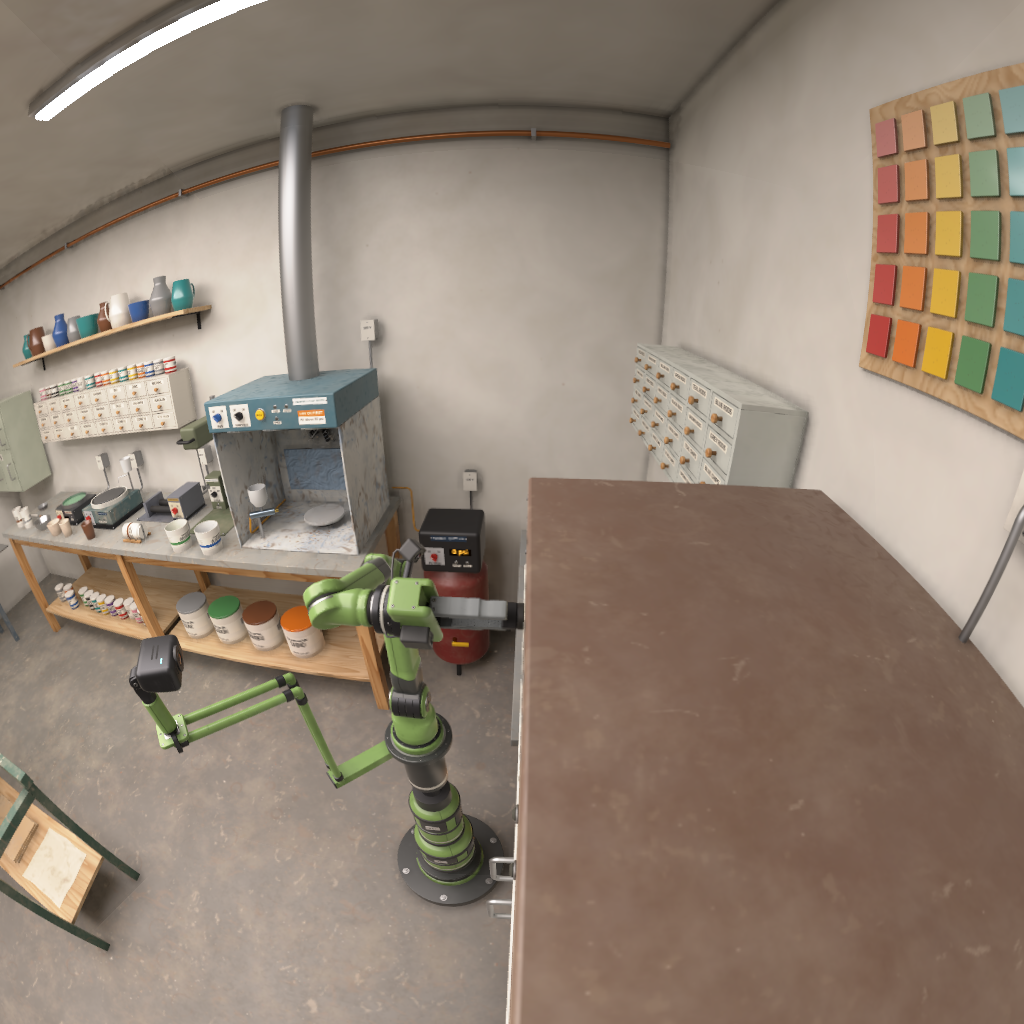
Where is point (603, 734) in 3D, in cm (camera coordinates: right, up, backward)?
(6.7, -16.3, -30.8)

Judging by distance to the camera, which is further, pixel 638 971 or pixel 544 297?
pixel 544 297

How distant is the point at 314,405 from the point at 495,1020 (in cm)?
227.0

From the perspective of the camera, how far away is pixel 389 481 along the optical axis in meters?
2.32

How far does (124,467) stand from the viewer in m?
2.04

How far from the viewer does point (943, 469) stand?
457 mm

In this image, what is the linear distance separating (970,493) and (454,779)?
2.07 meters

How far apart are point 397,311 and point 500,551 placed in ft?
4.39

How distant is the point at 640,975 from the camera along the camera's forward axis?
149 millimetres

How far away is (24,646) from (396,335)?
375.3 cm

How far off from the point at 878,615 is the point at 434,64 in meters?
1.93

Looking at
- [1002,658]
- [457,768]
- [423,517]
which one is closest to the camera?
[1002,658]

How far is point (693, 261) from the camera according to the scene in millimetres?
1452

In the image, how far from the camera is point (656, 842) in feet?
0.74

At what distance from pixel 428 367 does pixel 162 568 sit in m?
2.52

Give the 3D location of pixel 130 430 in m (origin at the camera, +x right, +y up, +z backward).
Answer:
(-2.227, 0.476, -2.030)

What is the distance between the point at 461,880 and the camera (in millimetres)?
1336

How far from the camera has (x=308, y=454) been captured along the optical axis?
2121 mm

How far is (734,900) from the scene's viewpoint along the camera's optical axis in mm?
182

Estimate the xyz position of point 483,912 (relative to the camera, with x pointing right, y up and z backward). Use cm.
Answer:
(-10.6, -148.9, -126.6)

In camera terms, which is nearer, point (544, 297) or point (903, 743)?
point (903, 743)

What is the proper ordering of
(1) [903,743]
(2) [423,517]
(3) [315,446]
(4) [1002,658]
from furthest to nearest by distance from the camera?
(2) [423,517] → (3) [315,446] → (4) [1002,658] → (1) [903,743]

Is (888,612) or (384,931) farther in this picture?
(384,931)
